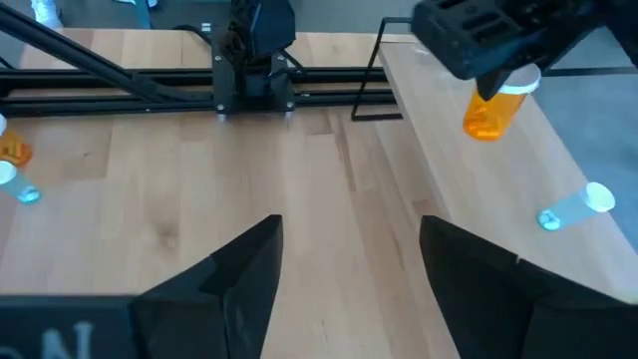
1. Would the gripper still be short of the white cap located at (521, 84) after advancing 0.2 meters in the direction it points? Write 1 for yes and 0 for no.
0
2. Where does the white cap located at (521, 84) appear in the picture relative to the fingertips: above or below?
above
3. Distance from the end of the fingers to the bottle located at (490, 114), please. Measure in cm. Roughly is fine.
24
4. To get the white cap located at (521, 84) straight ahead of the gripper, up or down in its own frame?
up
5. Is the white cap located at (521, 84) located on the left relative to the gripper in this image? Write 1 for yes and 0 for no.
0
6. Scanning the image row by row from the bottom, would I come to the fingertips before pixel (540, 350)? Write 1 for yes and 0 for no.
0
